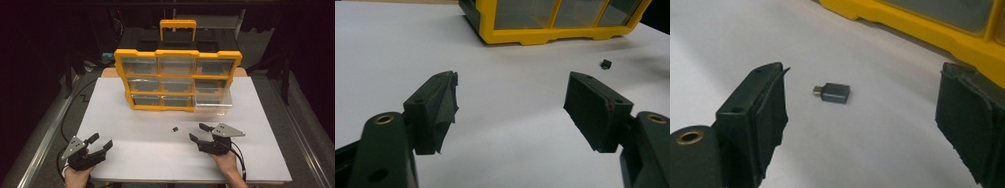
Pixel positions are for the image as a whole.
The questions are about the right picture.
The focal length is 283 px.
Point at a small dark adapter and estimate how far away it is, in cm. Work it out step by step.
Location: (836, 94)
Opposite edges: (813, 93), (850, 93)
Span in the image = 850 - 813 = 37 px
Physical span ~ 2.8 cm
Depth = focal length * physical span / span in the image = 283 * 2.8 / 37 = 21.4 cm
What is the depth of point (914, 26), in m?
0.240
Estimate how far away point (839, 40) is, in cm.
26.8
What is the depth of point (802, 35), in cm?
28.1
